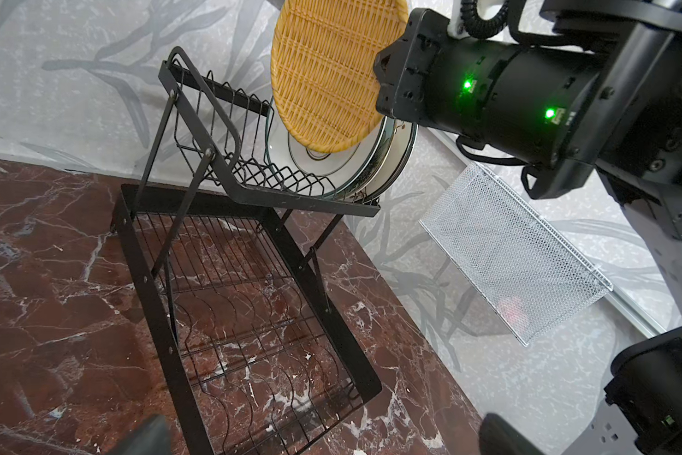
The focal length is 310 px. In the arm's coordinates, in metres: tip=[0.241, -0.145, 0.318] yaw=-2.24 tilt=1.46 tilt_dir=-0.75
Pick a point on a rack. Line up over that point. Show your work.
Rack: pixel (305, 201)
Spot straight below the gripper: below the image
Error right in the image: about 0.012 m
Error up in the image: about 0.263 m
Image right, in the arm's axes = (cos(yaw), sin(yaw)) = (cos(-2.24), sin(-2.24)) = (-0.620, -0.784)
Image up, in the arm's axes = (-sin(yaw), cos(yaw)) = (0.784, -0.620)
Move = error right * image right + error up * image up = 0.012 * (-0.620, -0.784) + 0.263 * (0.784, -0.620) = (0.199, -0.172) m
Target = tip + move = (0.241, -0.145) + (0.199, -0.172) = (0.440, -0.317) m
Length of the move = sqrt(0.199^2 + (-0.172)^2) = 0.263 m
Lined up already (within 0.02 m)? 0.263 >= 0.02, so no
